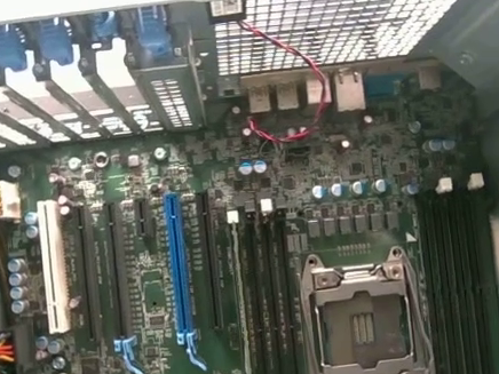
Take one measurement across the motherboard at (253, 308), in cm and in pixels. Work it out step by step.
Real size ≈ 30.7 cm
Opposite edges: (36, 334), (492, 280)
Size in pixels = √((492 − 36)² + (334 − 280)²) = 459 px
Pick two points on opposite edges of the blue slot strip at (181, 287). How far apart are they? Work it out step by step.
Real size ≈ 11.0 cm
Opposite edges: (166, 194), (193, 362)
Size in pixels = √((193 − 166)² + (362 − 194)²) = 170 px
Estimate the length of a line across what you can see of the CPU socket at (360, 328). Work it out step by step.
Real size ≈ 7.9 cm
Opposite edges: (303, 334), (423, 322)
Size in pixels = √((423 − 303)² + (334 − 322)²) = 121 px
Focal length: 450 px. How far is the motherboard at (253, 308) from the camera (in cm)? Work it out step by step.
Depth = focal length × real size / size in pixels = 450 × 30.7 / 459 = 30.1 cm
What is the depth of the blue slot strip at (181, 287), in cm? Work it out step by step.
Depth = focal length × real size / size in pixels = 450 × 11.0 / 170 = 29.1 cm
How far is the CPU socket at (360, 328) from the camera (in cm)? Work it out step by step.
Depth = focal length × real size / size in pixels = 450 × 7.9 / 121 = 29.4 cm
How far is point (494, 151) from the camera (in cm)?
28.6
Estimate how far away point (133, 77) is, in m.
0.206
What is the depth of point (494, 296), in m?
0.298
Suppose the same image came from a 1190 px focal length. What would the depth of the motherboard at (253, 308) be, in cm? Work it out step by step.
Depth = focal length × real size / size in pixels = 1190 × 30.7 / 459 = 79.6 cm
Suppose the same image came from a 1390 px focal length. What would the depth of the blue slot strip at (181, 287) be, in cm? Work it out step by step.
Depth = focal length × real size / size in pixels = 1390 × 11.0 / 170 = 89.9 cm
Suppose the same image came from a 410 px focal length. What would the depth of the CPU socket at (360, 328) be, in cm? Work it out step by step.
Depth = focal length × real size / size in pixels = 410 × 7.9 / 121 = 26.8 cm
